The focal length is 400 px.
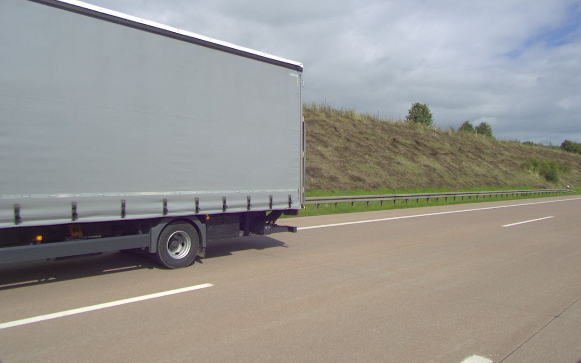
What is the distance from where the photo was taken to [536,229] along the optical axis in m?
13.0

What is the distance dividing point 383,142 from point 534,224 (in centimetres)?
2781

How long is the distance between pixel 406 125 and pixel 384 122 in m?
5.06

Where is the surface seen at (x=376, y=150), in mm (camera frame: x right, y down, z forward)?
(7856, -2735, 37867)

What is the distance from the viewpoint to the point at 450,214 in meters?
18.4

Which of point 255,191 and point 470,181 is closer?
point 255,191

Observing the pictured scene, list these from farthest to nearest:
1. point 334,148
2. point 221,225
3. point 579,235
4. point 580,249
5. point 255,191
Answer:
point 334,148 > point 579,235 > point 580,249 > point 255,191 > point 221,225

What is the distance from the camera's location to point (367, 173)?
3168cm

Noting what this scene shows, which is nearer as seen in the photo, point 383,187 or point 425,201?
point 425,201

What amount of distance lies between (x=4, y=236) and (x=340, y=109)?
136ft

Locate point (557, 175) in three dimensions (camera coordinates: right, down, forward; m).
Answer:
(39.94, -0.87, 64.46)

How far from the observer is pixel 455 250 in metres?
8.88

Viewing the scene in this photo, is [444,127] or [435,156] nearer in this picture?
[435,156]

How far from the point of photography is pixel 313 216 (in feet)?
53.8

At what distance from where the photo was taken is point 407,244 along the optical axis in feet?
31.7

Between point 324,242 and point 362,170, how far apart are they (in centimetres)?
2263

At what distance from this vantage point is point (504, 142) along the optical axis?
7859 cm

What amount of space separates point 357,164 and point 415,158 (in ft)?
36.6

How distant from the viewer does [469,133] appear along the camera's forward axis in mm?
69395

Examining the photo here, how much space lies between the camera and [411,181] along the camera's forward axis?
1372 inches

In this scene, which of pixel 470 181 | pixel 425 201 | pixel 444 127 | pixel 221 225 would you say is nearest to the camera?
pixel 221 225

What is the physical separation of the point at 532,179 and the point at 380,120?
2467 centimetres

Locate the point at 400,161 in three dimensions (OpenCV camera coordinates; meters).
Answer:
(10.07, -1.81, 38.27)
